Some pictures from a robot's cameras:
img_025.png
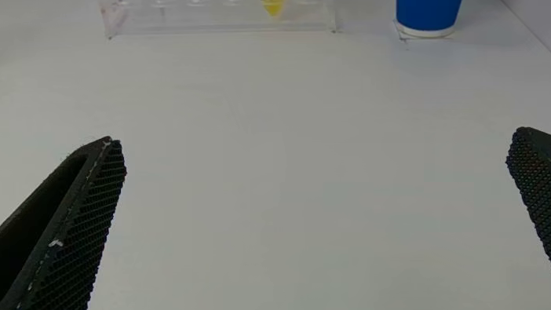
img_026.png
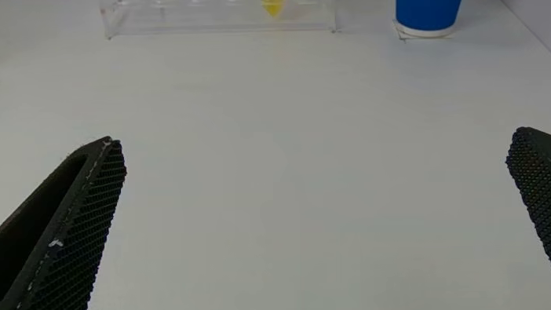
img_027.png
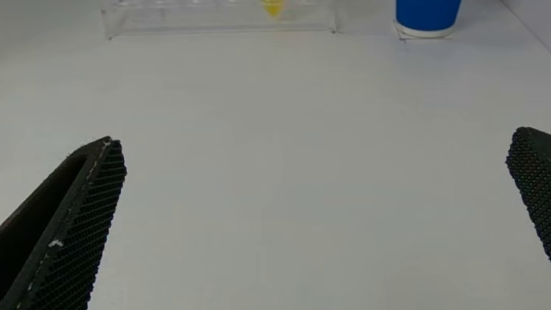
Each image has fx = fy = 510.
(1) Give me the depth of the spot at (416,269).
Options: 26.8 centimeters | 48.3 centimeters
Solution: 26.8 centimeters
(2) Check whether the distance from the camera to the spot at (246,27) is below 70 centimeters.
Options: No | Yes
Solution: Yes
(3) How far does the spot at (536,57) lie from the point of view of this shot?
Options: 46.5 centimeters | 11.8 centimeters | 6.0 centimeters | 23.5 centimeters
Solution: 46.5 centimeters
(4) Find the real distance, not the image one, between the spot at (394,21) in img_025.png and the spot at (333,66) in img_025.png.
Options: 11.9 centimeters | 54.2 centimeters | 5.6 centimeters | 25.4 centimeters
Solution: 11.9 centimeters
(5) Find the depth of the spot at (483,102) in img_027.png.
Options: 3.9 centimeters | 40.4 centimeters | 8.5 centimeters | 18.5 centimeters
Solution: 40.4 centimeters
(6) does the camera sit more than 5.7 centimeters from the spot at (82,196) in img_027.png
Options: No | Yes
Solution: Yes
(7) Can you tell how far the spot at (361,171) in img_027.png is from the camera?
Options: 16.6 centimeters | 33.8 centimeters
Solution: 33.8 centimeters
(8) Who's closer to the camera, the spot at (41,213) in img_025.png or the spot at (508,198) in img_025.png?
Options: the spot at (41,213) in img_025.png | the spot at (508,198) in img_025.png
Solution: the spot at (41,213) in img_025.png
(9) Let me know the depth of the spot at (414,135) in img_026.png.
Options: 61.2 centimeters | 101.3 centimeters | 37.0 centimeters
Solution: 37.0 centimeters
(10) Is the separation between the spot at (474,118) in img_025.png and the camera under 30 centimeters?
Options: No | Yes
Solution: No
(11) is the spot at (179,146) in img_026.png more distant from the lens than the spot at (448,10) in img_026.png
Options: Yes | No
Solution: No
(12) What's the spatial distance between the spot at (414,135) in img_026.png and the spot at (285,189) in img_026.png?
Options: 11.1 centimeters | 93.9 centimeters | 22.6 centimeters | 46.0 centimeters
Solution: 11.1 centimeters
